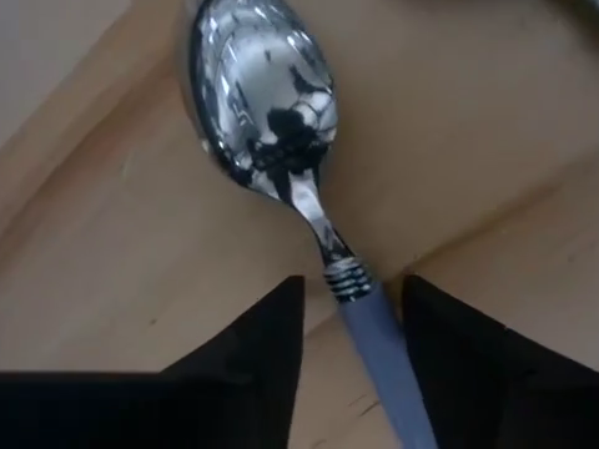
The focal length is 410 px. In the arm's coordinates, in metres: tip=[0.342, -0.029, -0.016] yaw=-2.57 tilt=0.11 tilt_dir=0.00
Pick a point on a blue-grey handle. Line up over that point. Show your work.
Blue-grey handle: pixel (371, 356)
Where the gripper would land: (358, 298)
Offset right in the picture ≈ 0.003 m
Offset up in the picture ≈ -0.009 m
Picture right, in the arm's axes = (cos(yaw), sin(yaw)) = (cos(-2.57), sin(-2.57)) = (-0.841, -0.541)
Picture up, in the arm's axes = (-sin(yaw), cos(yaw)) = (0.541, -0.841)
Move = offset right * picture right + offset up * picture up = 0.003 * (-0.841, -0.541) + (-0.009) * (0.541, -0.841) = (-0.007, 0.006) m
Goal = tip + move = (0.342, -0.029) + (-0.007, 0.006) = (0.335, -0.023) m
Length of the move = sqrt((-0.007)^2 + 0.006^2) = 0.009 m
Already lined up (within 0.02 m)? 0.009 < 0.02, so yes
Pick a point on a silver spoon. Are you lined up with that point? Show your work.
Silver spoon: pixel (262, 87)
Where the gripper would land: (358, 298)
Offset right in the picture ≈ -0.020 m
Offset up in the picture ≈ 0.053 m
Picture right, in the arm's axes = (cos(yaw), sin(yaw)) = (cos(-2.57), sin(-2.57)) = (-0.841, -0.541)
Picture up, in the arm's axes = (-sin(yaw), cos(yaw)) = (0.541, -0.841)
Move = offset right * picture right + offset up * picture up = -0.020 * (-0.841, -0.541) + 0.053 * (0.541, -0.841) = (0.045, -0.034) m
Goal = tip + move = (0.342, -0.029) + (0.045, -0.034) = (0.387, -0.063) m
Length of the move = sqrt(0.045^2 + (-0.034)^2) = 0.056 m
Lined up (within 0.02 m)? 0.056 >= 0.02, so no
